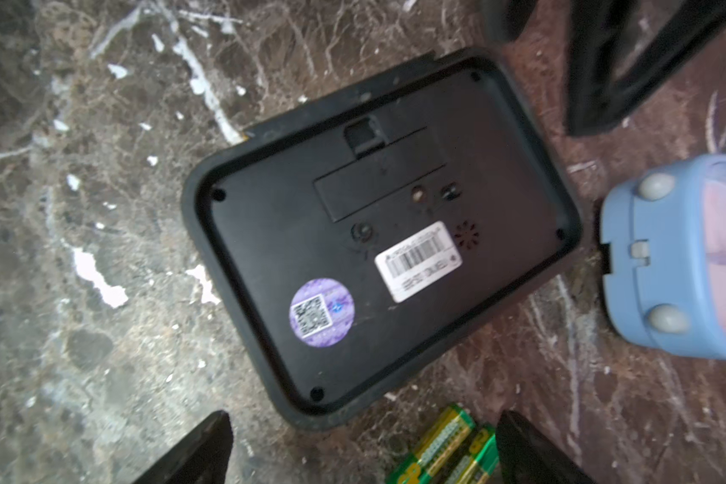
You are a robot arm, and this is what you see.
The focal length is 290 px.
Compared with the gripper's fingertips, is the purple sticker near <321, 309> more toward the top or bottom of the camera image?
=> Top
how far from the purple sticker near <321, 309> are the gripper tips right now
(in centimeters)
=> About 3.9 centimeters
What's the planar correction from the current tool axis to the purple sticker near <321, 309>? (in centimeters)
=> Left: 1.6 centimeters, up: 2.6 centimeters
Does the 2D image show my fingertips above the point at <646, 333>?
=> No
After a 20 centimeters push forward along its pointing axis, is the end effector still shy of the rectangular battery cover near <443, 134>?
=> No
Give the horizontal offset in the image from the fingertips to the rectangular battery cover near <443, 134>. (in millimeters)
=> Right: 34 millimeters
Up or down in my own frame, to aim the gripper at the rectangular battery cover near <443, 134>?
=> Up
